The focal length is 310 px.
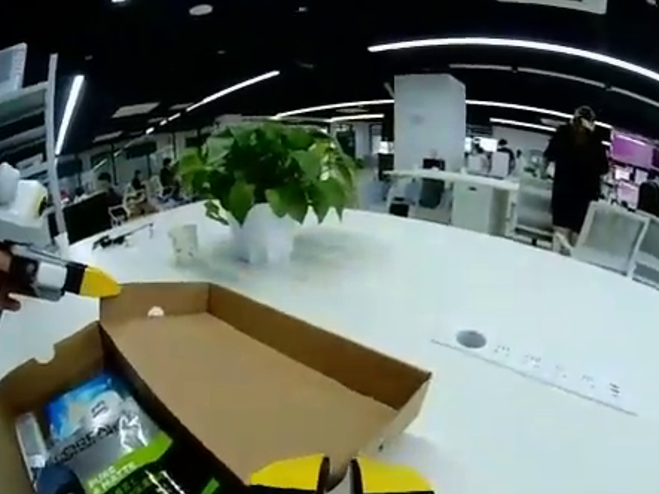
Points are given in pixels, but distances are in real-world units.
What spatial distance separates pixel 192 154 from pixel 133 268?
1.101 feet

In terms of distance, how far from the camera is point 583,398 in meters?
0.236

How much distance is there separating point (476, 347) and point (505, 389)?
0.079 metres

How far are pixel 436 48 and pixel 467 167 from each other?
212.1 cm

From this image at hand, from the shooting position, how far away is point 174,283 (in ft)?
1.112

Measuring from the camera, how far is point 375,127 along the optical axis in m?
5.826

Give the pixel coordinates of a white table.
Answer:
(621,478)

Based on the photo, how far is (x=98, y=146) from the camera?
16.305 feet

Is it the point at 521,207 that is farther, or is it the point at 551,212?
the point at 521,207

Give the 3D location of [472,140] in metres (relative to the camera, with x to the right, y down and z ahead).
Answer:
(2.733, -2.208, 5.523)

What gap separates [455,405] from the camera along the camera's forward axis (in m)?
0.259

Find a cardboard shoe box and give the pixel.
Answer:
[40, 418]

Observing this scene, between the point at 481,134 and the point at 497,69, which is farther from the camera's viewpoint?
the point at 481,134

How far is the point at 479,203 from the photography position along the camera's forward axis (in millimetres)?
2721

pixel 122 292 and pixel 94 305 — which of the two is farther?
pixel 94 305

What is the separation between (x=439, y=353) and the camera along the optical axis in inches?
13.38

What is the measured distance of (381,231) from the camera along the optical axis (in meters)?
0.879

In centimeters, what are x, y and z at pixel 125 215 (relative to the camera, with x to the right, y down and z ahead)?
(-332.4, -68.8, 441.0)

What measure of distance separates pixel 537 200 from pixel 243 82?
5043mm
